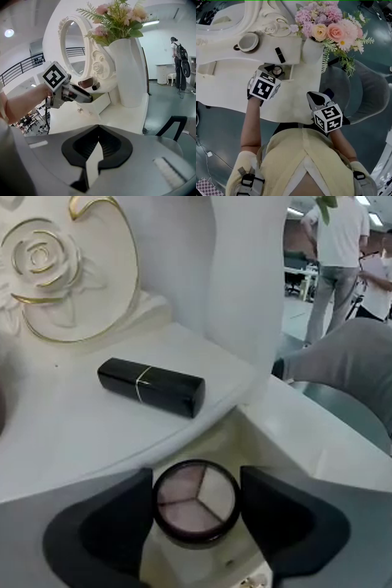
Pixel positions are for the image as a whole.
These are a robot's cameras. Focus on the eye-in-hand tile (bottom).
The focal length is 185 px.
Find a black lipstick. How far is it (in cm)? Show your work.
Pixel: (151, 385)
Edges: (145, 404), (155, 366)
Span in the image = √((155 − 145)² + (404 − 366)²) = 39 px
Real span ≈ 2.4 cm
Distance = focal length × real span / span in the image = 185 × 2.4 / 39 = 11.4 cm
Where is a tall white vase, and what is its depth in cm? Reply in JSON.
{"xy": [248, 272], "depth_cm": 15.0}
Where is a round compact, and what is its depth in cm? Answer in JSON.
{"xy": [197, 500], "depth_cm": 8.5}
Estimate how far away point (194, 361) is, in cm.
15.8
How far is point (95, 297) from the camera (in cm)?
15.4
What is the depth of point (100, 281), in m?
0.15
